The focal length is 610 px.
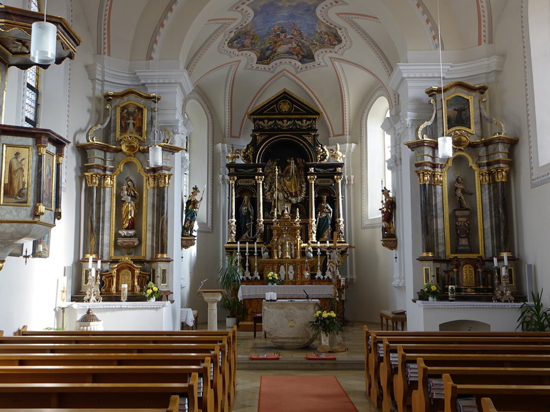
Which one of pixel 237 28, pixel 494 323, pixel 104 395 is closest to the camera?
pixel 104 395

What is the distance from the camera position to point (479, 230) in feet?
36.4

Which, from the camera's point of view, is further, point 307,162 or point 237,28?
point 307,162

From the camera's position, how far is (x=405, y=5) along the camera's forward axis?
1199 cm

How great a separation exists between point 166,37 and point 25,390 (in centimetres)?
949

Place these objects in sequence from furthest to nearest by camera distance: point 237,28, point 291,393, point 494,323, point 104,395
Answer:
1. point 237,28
2. point 494,323
3. point 291,393
4. point 104,395

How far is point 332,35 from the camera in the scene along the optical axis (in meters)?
15.8

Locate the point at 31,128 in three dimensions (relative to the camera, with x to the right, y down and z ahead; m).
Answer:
(-2.52, -0.80, 6.18)

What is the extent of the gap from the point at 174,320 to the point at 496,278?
19.6ft

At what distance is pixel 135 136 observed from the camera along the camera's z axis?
37.6 feet

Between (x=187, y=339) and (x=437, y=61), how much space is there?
301 inches

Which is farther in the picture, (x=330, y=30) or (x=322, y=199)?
(x=322, y=199)

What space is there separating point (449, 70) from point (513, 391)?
894 centimetres

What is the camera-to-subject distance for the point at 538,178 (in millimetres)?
10016

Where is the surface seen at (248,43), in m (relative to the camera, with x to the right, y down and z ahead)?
(-0.71, -4.37, 16.15)

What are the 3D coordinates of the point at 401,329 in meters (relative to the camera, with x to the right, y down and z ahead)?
(2.77, 2.71, 13.58)

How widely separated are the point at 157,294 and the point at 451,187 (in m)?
5.75

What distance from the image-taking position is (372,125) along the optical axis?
1819 cm

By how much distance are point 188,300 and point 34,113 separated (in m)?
8.47

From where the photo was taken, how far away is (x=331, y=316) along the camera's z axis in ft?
36.2

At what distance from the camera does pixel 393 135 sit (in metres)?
14.0

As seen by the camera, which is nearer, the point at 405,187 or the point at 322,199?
the point at 405,187

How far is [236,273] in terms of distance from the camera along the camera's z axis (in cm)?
1642
